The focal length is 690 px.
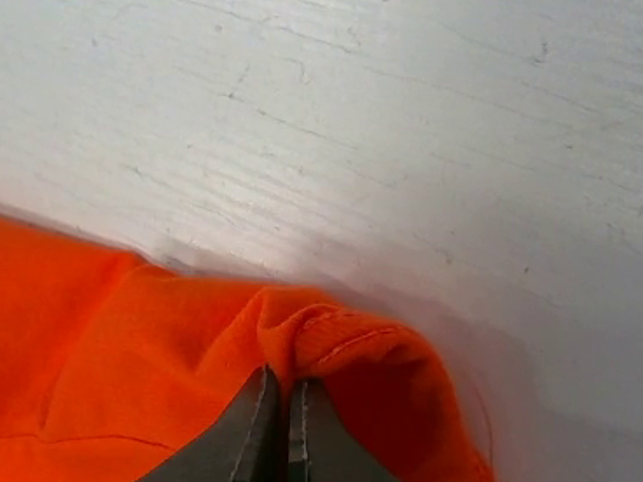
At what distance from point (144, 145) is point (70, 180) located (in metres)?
0.035

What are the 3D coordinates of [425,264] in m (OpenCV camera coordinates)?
(0.022, 0.005, 0.149)

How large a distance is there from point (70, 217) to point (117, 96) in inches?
1.75

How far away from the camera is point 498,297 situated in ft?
0.462

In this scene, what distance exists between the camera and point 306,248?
0.544 ft

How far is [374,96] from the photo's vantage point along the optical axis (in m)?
0.149

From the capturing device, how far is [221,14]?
0.168 metres

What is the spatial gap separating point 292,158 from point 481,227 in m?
0.048

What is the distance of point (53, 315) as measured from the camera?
19.8cm

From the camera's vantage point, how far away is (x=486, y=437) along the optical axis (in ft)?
0.482

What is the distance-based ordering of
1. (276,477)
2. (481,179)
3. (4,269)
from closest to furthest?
(276,477)
(481,179)
(4,269)

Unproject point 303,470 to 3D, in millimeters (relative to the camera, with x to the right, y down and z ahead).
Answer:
(-2, 31, 89)

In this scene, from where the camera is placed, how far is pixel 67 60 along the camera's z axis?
0.658 ft

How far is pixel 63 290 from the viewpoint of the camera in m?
0.197

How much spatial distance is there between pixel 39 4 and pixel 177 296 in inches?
3.87

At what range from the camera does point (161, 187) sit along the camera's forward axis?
189 millimetres

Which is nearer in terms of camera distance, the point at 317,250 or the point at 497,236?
the point at 497,236

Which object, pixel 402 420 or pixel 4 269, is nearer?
pixel 402 420

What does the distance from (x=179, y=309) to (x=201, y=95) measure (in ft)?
0.177

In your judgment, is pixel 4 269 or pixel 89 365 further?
pixel 4 269

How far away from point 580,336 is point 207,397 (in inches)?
3.36

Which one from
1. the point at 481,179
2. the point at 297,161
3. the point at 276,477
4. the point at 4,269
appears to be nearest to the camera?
the point at 276,477

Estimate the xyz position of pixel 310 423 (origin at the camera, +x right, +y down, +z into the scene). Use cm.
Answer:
(-0.2, 2.9, 10.7)
